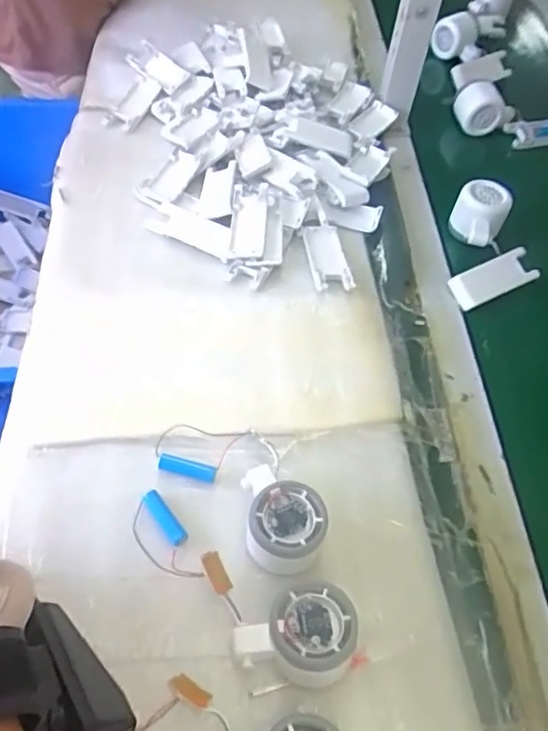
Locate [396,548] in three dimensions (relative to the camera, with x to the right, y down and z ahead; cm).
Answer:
(9.9, 14.9, 49.8)

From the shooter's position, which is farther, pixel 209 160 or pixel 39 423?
pixel 209 160

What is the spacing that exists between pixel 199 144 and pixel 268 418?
1.265ft

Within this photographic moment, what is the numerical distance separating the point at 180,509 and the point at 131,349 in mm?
167

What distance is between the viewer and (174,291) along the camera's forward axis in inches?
24.91

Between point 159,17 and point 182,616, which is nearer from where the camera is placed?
point 182,616

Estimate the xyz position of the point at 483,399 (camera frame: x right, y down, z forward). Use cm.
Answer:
(20.6, 3.4, 61.1)

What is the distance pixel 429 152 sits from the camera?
97.3cm

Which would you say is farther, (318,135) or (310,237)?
(318,135)

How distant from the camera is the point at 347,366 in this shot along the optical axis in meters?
0.59

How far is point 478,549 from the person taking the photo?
50.6cm

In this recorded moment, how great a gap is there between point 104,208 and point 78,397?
26.2cm

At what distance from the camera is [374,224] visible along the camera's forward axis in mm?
734

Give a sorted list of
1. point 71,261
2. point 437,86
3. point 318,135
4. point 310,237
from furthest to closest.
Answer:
point 437,86, point 318,135, point 310,237, point 71,261

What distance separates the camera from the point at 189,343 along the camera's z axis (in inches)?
23.03

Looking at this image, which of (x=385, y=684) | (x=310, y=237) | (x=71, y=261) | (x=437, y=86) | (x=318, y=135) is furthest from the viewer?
(x=437, y=86)

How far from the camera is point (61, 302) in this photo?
598mm

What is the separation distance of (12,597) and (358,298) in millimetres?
487

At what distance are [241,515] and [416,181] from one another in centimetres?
53.4

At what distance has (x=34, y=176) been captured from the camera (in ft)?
3.32

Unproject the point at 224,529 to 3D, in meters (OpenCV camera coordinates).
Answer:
(-0.040, 0.132, 0.486)

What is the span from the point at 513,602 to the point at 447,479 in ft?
0.36

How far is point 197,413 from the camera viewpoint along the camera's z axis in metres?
0.54
